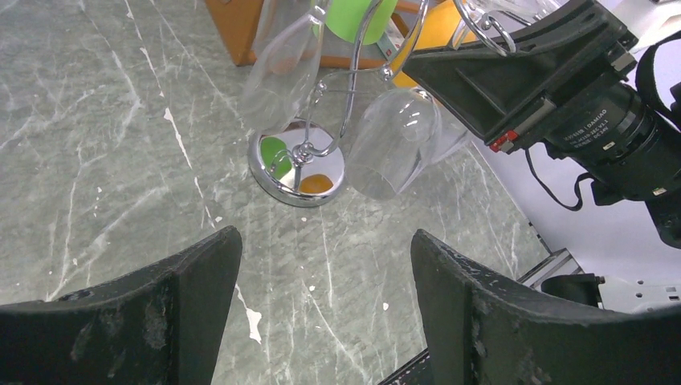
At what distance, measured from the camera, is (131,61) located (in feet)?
1.563

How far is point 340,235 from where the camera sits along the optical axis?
0.488 m

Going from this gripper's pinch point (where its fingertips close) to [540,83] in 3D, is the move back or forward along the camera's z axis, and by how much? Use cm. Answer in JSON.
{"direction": "forward", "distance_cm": 7.4}

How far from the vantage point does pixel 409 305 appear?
48.2 centimetres

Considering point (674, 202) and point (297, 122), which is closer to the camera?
point (674, 202)

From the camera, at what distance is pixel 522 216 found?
720 mm

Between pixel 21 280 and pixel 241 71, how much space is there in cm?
39.6

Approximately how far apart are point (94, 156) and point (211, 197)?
0.443 feet

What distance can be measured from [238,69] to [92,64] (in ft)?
0.647

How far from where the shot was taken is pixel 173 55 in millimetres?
515

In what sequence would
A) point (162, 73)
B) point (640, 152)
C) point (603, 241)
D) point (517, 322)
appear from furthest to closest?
point (603, 241) > point (162, 73) > point (640, 152) > point (517, 322)

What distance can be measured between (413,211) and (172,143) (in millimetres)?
375

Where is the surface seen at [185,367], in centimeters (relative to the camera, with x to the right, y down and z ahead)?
(-4.3, 4.8, 9.5)

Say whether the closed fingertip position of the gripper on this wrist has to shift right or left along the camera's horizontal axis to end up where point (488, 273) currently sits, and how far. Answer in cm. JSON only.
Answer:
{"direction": "right", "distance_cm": 4.7}

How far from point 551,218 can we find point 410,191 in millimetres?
360

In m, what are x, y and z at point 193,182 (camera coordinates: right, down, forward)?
(-0.181, -0.015, 0.428)

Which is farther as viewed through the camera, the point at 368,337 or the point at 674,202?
the point at 368,337

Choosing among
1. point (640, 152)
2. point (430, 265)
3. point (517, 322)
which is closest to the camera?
point (517, 322)

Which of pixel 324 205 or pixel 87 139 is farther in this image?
pixel 324 205

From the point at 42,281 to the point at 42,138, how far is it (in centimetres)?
16.3

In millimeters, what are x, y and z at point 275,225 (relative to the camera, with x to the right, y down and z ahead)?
(-83, 40, 450)

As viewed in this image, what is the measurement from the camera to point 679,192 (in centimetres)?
25.0

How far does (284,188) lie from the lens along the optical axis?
1.536ft

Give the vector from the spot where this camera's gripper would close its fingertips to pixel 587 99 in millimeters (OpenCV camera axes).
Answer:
(159, -77, 62)

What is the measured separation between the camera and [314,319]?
16.16 inches

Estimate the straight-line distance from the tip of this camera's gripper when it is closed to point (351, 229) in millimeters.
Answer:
354

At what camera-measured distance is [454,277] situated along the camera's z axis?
93mm
